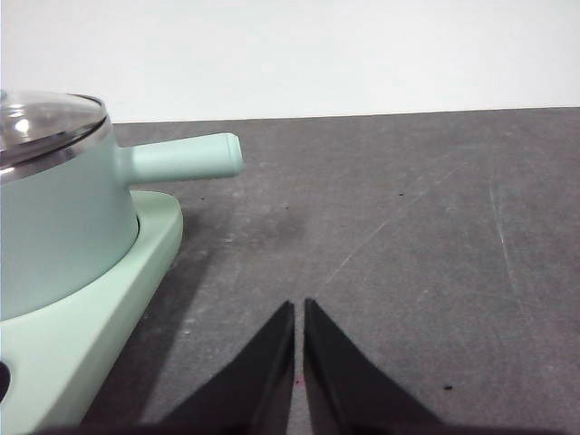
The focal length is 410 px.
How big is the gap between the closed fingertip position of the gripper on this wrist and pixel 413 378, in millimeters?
160

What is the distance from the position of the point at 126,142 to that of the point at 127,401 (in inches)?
19.21

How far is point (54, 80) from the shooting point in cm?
70.4

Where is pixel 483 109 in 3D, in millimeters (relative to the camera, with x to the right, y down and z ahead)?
(301, -174, 665)

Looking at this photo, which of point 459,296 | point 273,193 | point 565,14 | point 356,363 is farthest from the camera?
point 565,14

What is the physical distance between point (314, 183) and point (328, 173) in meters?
0.03

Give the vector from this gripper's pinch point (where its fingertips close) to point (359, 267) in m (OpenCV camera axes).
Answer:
(0.051, 0.014, 0.220)

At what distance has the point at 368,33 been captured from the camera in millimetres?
620

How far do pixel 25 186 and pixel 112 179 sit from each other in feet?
0.19

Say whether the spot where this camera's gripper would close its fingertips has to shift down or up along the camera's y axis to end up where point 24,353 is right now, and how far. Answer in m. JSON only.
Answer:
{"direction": "down", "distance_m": 0.041}

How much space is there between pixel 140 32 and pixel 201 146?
0.47m

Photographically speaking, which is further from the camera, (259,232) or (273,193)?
(273,193)

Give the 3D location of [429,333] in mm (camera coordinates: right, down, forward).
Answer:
(89, 80, 278)

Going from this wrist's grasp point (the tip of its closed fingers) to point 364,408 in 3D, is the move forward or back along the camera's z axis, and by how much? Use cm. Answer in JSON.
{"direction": "back", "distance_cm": 5.3}

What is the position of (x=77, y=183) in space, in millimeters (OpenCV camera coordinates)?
(-127, -19, 237)

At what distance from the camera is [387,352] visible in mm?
267

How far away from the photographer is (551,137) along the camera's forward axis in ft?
1.83

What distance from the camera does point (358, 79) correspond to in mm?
655

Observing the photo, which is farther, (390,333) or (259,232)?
(259,232)

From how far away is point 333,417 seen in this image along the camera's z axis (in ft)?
0.25

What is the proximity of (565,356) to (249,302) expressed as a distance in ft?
0.70

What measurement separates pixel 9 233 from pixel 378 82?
567 mm

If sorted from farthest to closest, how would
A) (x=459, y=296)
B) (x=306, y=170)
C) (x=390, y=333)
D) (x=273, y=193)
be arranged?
(x=306, y=170) > (x=273, y=193) > (x=459, y=296) > (x=390, y=333)

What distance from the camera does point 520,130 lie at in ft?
1.93

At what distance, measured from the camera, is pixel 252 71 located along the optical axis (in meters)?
0.66

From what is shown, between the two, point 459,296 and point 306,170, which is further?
point 306,170

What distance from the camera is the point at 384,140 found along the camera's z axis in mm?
590
